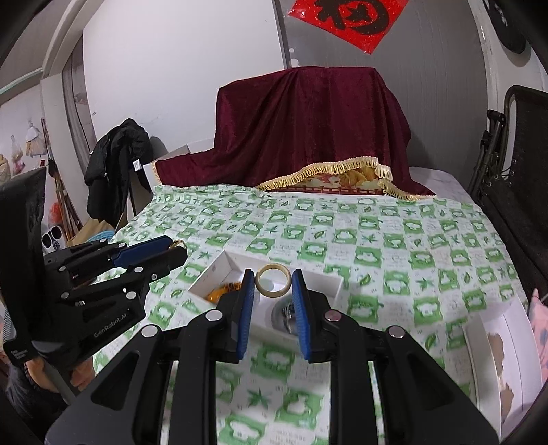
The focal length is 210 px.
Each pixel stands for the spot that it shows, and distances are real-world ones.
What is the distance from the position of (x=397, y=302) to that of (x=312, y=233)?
0.655 feet

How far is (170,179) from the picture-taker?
24.28 inches

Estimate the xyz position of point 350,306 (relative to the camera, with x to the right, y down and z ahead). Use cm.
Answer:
(10.4, 10.9, 24.9)

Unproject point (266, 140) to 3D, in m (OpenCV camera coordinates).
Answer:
(-0.014, -0.197, 0.473)

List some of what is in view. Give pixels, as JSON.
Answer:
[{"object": "cream bangle", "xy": [273, 283]}, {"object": "white lid", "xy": [503, 362]}, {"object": "amber bangle", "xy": [179, 243]}]

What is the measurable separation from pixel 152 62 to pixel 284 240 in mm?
1125

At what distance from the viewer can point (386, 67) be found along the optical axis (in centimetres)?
48.0

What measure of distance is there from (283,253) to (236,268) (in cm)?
8.3

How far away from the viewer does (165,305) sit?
0.288 meters

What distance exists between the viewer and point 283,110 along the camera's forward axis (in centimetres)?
42.6

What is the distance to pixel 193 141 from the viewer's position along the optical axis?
906 mm

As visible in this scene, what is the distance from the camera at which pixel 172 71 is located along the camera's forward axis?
2.362ft

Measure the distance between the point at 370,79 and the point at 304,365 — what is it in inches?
19.49

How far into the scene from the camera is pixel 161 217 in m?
0.553

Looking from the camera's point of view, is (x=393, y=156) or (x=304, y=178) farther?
(x=304, y=178)

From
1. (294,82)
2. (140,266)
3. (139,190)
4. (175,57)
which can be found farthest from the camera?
(139,190)

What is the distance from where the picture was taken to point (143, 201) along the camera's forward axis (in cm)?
108.0

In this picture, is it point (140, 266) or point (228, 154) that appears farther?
point (228, 154)
